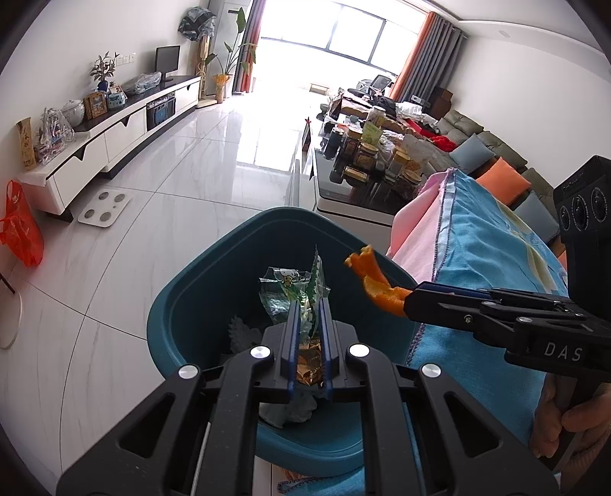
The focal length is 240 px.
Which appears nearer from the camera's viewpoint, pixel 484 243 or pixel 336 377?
pixel 336 377

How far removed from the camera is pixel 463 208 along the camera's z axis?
0.223 metres

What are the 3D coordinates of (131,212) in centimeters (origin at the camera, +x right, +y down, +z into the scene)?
(-90.4, -16.7, 93.7)

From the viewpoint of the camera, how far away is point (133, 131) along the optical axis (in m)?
1.144

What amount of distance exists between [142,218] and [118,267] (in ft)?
0.993

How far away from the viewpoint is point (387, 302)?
0.341 ft

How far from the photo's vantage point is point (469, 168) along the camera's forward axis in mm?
1587

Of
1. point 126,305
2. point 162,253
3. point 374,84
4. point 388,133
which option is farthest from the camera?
point 374,84

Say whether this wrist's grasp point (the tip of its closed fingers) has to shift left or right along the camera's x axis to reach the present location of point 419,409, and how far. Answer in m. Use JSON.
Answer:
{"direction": "right", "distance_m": 0.034}

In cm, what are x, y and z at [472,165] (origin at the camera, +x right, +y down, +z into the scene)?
(139.3, -68.5, 156.4)

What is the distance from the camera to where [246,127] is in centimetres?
195.4

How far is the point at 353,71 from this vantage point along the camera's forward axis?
344.0cm

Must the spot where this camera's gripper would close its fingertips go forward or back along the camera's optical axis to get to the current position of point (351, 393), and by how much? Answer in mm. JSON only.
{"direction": "back", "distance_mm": 68}

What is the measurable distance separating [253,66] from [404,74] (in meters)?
2.087

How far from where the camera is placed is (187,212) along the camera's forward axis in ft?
3.433

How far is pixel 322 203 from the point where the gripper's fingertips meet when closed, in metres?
0.628

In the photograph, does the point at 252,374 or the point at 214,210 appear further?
the point at 214,210

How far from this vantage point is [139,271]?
2.468ft

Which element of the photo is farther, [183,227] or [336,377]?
[183,227]

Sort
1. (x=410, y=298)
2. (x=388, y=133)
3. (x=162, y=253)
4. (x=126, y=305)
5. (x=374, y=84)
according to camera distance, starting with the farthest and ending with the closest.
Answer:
(x=374, y=84)
(x=388, y=133)
(x=162, y=253)
(x=126, y=305)
(x=410, y=298)

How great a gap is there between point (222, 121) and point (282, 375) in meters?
2.401

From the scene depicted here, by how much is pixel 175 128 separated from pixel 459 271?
88.37 inches

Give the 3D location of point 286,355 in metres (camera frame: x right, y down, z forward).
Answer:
(-0.008, 0.038, 0.075)

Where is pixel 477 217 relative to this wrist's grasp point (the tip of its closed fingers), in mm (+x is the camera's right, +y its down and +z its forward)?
(187, -66, 81)

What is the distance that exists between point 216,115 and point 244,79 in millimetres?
1085

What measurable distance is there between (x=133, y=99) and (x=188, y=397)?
192.6cm

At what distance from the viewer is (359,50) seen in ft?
10.337
